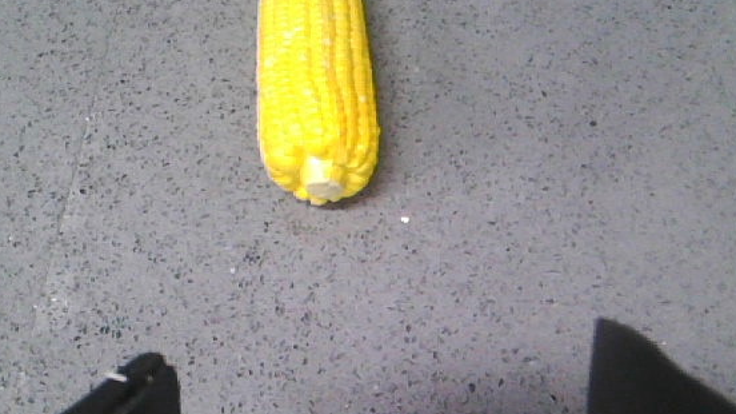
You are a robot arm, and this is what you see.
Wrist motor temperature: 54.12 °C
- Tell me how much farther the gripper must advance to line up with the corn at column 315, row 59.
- 17.5 centimeters.
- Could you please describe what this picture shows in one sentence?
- A yellow ear of corn lies on a speckled grey surface, with dark gripper tips visible at the bottom corners.
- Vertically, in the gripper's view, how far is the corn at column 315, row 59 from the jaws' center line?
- 3.6 centimeters up.
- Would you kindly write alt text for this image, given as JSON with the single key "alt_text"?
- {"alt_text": "A yellow corn cob on a grey speckled surface, seen from above between two dark gripper tips."}
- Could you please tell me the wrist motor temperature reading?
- 54.12 °C
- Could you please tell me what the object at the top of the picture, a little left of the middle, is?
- An ear of corn
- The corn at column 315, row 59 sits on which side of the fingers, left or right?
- Left.
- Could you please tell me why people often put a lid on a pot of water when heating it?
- A lid keeps heat and steam in, so the water boils sooner.
